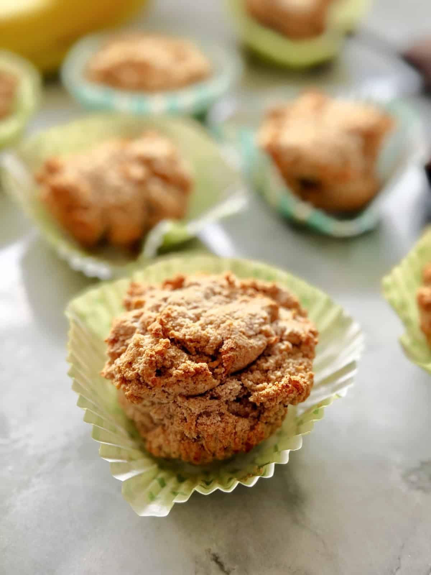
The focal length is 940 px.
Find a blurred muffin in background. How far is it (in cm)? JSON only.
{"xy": [116, 188], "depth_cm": 38.0}
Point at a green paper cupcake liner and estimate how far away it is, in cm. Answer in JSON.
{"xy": [121, 433], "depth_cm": 30.6}
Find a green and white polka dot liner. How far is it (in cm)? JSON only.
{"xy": [143, 100], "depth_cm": 43.2}
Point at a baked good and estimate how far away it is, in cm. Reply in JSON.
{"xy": [209, 363], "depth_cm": 29.1}
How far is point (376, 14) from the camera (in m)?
0.556
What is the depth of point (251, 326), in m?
0.298
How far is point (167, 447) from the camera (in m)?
0.299
